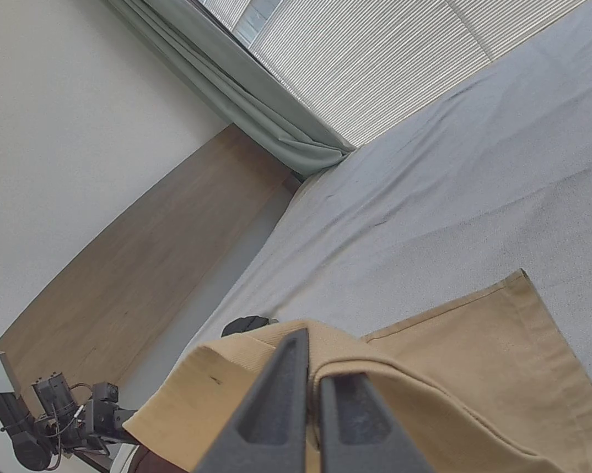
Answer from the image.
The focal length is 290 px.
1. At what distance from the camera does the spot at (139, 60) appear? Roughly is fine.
About 44 inches.
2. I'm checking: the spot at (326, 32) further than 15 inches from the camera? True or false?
True.
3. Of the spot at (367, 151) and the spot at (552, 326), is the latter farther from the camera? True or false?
False.
